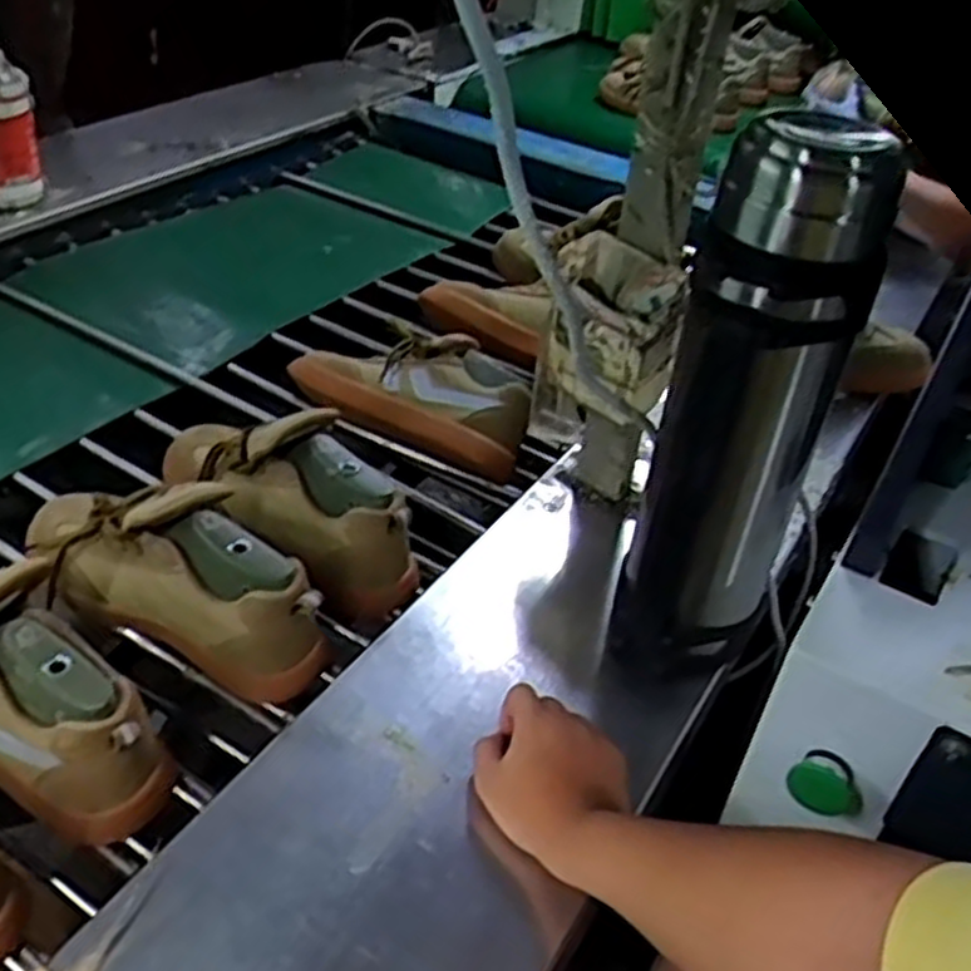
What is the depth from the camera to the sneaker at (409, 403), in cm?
104.2
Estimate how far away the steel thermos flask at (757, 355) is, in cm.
66.2
